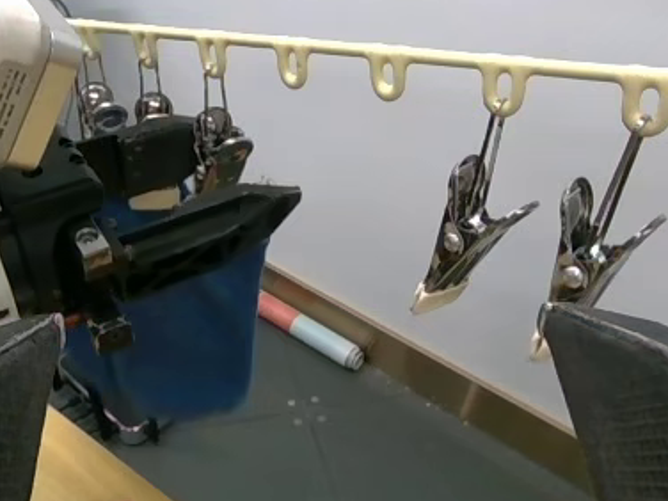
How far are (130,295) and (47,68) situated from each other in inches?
3.13

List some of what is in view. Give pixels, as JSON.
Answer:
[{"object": "blue sock", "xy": [185, 317]}]

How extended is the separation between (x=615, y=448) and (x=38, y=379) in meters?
0.08

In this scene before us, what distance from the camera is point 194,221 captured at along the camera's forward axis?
0.722 feet

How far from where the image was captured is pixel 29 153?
0.562 feet

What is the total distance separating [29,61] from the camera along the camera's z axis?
0.15 m

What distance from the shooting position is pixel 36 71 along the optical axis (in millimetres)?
153

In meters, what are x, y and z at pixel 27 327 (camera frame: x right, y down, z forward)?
(-0.042, 0.011, 0.091)

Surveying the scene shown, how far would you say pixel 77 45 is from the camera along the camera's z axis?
158mm

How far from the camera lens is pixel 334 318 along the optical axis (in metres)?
1.29

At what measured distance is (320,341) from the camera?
128.5 centimetres

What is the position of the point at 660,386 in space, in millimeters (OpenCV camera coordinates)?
(36, 15, 82)

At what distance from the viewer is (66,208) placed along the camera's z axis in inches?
7.43

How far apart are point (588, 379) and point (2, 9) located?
0.13 m
